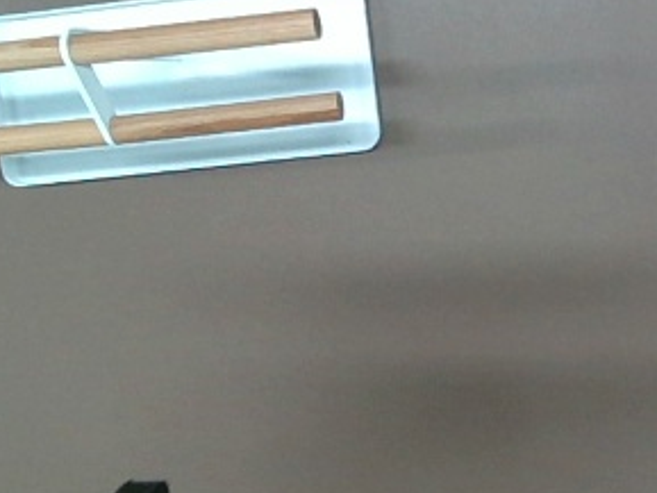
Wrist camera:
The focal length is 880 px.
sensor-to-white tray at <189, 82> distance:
551 millimetres
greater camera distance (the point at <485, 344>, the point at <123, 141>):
the point at <485, 344>
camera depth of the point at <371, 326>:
563 millimetres
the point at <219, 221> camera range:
573 millimetres
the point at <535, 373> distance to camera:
545 millimetres
